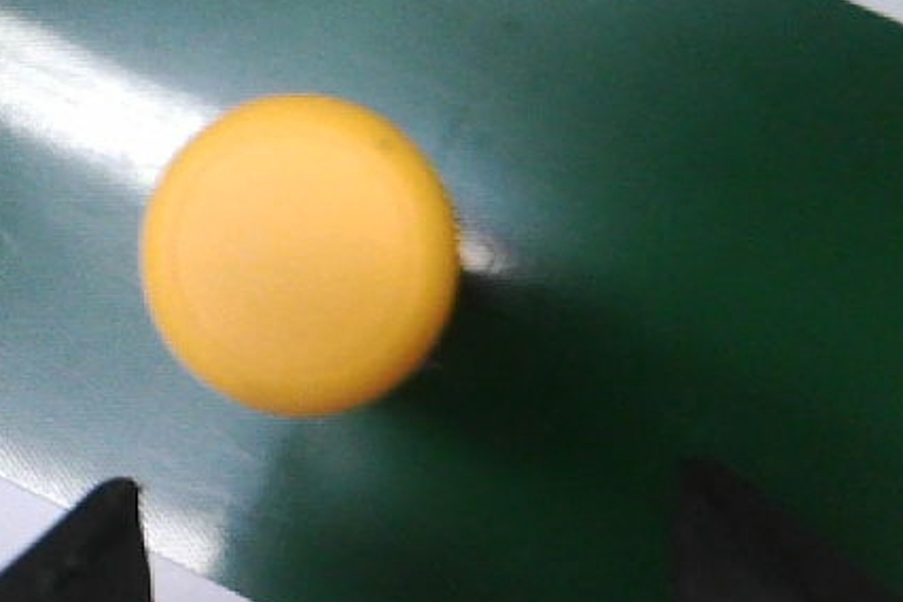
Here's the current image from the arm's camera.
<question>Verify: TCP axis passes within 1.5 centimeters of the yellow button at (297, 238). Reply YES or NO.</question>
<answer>NO</answer>
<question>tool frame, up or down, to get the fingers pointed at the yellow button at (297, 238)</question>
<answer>up</answer>
